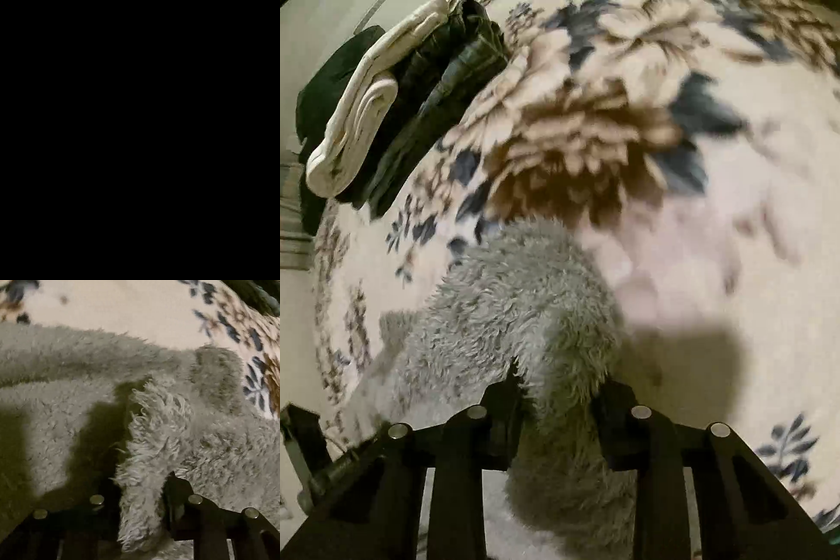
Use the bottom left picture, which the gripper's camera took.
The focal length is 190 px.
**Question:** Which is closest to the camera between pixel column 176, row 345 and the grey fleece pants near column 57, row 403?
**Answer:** the grey fleece pants near column 57, row 403

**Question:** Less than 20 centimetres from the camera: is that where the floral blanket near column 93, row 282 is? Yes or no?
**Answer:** yes

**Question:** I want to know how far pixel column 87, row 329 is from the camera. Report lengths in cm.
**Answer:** about 13.3 centimetres

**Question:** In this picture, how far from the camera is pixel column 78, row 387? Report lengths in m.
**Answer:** about 0.137 metres

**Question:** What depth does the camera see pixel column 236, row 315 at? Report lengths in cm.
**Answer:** about 22.7 centimetres

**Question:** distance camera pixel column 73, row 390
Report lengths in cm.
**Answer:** about 13.5 centimetres

